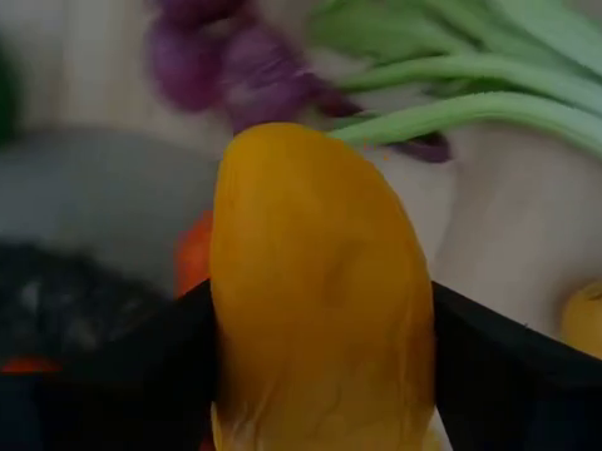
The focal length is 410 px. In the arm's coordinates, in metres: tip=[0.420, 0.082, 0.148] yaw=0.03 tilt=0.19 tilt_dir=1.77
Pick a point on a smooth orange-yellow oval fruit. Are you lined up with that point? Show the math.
Smooth orange-yellow oval fruit: at (320, 288)
Where the gripper would land: (323, 300)
Offset right in the image ≈ -0.003 m
Offset up in the image ≈ 0.012 m
Image right, in the arm's axes = (cos(yaw), sin(yaw)) = (cos(0.03), sin(0.03)) = (1.000, 0.030)
Image up, in the arm's axes = (-sin(yaw), cos(yaw)) = (-0.030, 1.000)
Move = offset right × image right + offset up × image up = -0.003 × (1.000, 0.030) + 0.012 × (-0.030, 1.000) = (-0.003, 0.012) m
Goal = tip + move = (0.420, 0.082) + (-0.003, 0.012) = (0.417, 0.094) m
Distance to move = √((-0.003)² + 0.012²) = 0.012 m
Lined up (within 0.02 m)? 0.012 < 0.02, so yes
